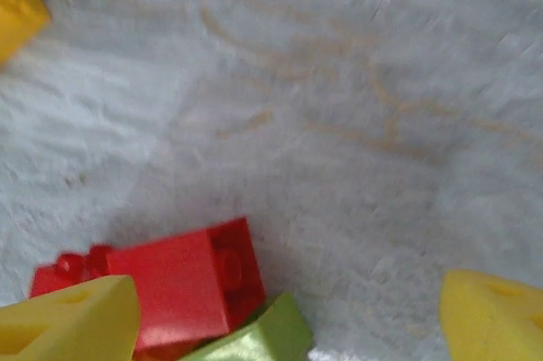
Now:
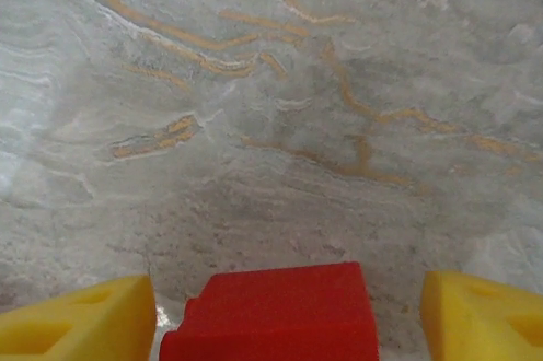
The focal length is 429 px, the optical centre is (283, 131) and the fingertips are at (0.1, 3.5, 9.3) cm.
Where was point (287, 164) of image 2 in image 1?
[334, 141]
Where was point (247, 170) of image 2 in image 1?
[306, 146]
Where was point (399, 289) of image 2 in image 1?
[418, 237]
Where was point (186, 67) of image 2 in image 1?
[266, 75]
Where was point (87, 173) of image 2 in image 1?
[199, 149]
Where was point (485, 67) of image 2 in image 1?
[481, 68]
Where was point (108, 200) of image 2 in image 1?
[212, 167]
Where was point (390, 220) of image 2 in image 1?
[410, 183]
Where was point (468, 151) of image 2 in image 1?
[470, 130]
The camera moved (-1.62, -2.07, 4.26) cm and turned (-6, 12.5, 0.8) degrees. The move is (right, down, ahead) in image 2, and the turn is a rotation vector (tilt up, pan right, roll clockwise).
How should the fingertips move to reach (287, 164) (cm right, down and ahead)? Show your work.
In image 1: (334, 141)
Lens distortion: small
Without the rotation = (334, 141) rotated by (6, -12.5, -0.8) degrees = (240, 96)
Parallax in y = 96 - 164 = -68 px
Pixels from centre = 96 - 131 = -35 px
Depth = (focal length * move down - pixels from centre * move ahead) / parallax = (429 * (-2.07) - (-35) * 4.26) / (-68) = (-888.03 - (-149.1)) / (-68) = -738.93 / (-68) = 10.9 cm
Right of the camera = (x - centre x) * depth / focal length = (287 - 283) * 10.9 / 429 = 0.1 cm
Down from the camera = (y - centre y) * depth / focal length = (164 - 131) * 10.9 / 429 = 0.8 cm
Offset = (right, down, depth) - fingertips = (0.1, 0.8, 10.9) - (0.1, 3.5, 9.3) = (0.0, -2.7, 1.6) cm
Between the fingers? no
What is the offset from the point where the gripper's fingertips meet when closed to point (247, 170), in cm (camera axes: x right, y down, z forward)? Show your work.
In image 1: (306, 146)
Lens distortion: small
Without the rotation = (306, 146) rotated by (6, -12.5, -0.8) degrees = (212, 101)
Parallax in y = 101 - 170 = -69 px
Pixels from centre = 101 - 131 = -30 px
Depth = (focal length * move down - pixels from centre * move ahead) / parallax = (429 * (-2.07) - (-30) * 4.26) / (-69) = (-888.03 - (-127.8)) / (-69) = -760.23 / (-69) = 11.0 cm
Right of the camera = (x - centre x) * depth / focal length = (247 - 283) * 11.0 / 429 = -0.9 cm
Down from the camera = (y - centre y) * depth / focal length = (170 - 131) * 11.0 / 429 = 1.0 cm
Offset = (right, down, depth) - fingertips = (-0.9, 1.0, 11.0) - (0.1, 3.5, 9.3) = (-1.0, -2.5, 1.7) cm
Between the fingers? no
